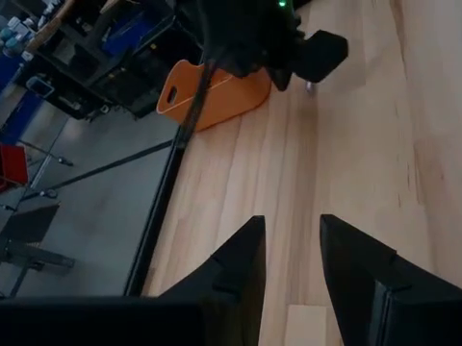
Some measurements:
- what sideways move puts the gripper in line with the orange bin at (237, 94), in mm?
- From here, 48 mm to the left.
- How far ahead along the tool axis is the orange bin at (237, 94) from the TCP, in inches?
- 16.1 in forward.
